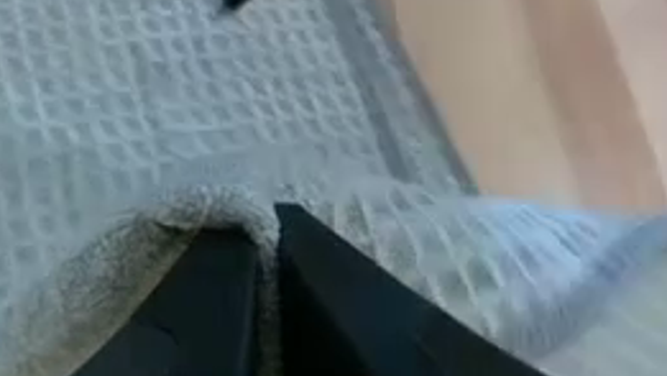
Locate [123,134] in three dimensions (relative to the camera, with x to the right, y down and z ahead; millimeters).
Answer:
(-56, -14, 215)

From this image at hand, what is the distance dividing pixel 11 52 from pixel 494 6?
0.17 m

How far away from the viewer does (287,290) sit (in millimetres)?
90

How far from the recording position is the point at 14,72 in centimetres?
20.8

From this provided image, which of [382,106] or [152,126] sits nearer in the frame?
[152,126]

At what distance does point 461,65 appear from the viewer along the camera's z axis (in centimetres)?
28.0

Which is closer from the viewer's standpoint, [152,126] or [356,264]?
[356,264]

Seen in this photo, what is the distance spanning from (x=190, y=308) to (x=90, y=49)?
0.16 meters

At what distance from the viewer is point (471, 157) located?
26.6 cm

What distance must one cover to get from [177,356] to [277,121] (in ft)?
0.57

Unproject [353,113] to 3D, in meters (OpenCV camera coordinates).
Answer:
(0.005, -0.022, 0.252)

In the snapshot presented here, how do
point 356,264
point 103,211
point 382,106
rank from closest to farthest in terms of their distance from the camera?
1. point 356,264
2. point 103,211
3. point 382,106

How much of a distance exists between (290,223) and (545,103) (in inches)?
8.14

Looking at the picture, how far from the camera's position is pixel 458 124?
0.884 ft

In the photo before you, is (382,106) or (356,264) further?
(382,106)

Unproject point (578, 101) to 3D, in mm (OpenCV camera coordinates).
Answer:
(81, -30, 298)

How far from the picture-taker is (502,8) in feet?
0.98

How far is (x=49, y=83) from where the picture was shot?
0.695 ft

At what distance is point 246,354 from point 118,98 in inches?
6.36

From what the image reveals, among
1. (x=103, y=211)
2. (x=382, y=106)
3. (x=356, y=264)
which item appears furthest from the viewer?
(x=382, y=106)

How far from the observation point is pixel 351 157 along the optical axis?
24.6cm

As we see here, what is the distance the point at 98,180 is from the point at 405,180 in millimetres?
91

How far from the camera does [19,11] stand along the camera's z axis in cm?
21.6
